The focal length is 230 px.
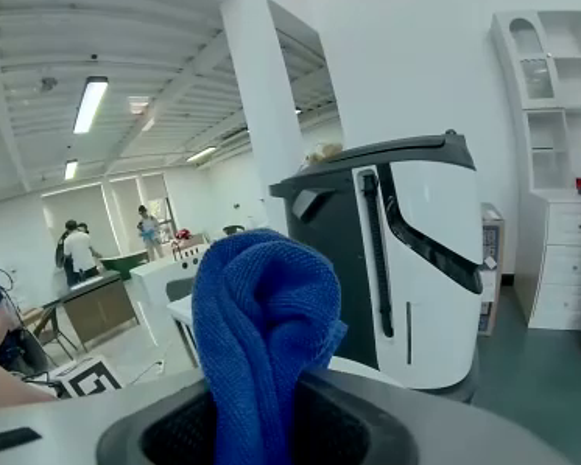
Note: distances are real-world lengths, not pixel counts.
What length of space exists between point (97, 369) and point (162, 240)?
15.532ft

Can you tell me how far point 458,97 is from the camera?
1400mm

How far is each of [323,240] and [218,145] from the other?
4.386 m

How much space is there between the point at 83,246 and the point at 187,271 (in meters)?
1.944

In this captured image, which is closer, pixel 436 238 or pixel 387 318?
pixel 436 238

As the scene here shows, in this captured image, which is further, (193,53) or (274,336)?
(193,53)

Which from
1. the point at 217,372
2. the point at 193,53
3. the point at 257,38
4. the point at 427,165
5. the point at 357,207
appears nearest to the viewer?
the point at 217,372

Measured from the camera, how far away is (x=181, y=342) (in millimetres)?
2038

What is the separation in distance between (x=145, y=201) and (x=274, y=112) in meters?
4.155

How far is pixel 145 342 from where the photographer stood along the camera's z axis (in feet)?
6.766

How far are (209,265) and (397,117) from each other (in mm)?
2059

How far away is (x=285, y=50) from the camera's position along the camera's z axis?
94.03 inches

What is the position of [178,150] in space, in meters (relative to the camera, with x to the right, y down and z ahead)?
(-2.286, -1.751, 4.415)

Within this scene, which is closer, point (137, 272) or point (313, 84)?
point (137, 272)

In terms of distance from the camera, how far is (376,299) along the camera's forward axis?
2.403ft

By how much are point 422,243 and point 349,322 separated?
14.55 inches

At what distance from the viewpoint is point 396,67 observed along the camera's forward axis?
1584mm

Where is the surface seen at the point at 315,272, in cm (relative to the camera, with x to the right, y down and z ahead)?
(1.1, 1.7, 10.0)

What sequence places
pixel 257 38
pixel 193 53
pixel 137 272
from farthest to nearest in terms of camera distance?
pixel 137 272, pixel 193 53, pixel 257 38

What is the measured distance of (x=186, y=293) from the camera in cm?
152.6

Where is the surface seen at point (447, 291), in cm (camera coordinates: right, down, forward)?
(47.3, 16.9, 63.1)

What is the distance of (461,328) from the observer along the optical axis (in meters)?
0.649

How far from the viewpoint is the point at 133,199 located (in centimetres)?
430.0
